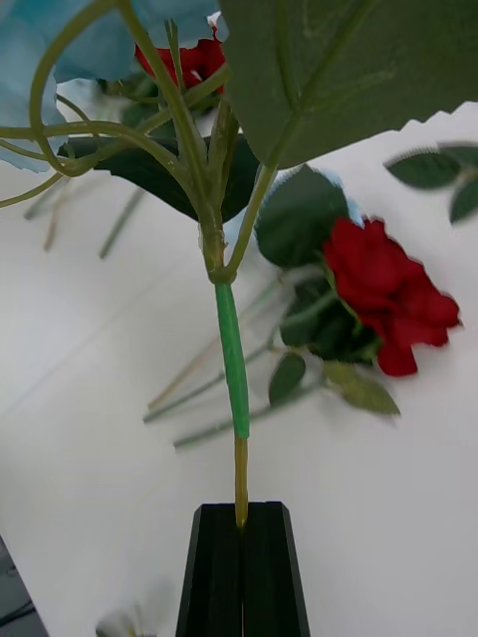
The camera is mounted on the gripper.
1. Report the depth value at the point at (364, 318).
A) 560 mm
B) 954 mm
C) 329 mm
C) 329 mm
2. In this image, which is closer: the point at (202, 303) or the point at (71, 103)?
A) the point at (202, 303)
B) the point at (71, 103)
A) the point at (202, 303)
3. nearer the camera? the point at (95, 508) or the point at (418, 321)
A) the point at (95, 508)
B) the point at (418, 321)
B) the point at (418, 321)
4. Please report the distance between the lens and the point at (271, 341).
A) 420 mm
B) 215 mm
A) 420 mm
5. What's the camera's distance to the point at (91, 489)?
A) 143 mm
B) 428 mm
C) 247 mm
B) 428 mm
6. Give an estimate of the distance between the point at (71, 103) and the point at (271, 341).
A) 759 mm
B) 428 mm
B) 428 mm
